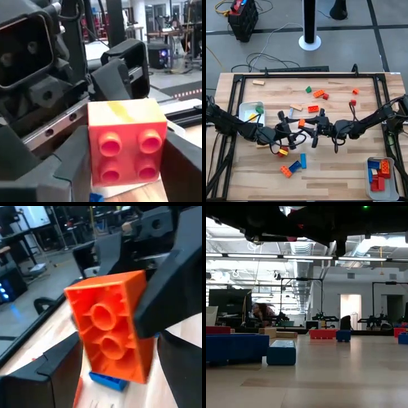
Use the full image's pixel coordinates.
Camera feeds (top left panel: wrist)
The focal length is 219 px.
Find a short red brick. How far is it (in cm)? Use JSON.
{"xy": [125, 145], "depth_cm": 9.0}
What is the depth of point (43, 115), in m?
0.16
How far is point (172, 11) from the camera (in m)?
4.84
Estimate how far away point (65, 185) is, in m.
0.06
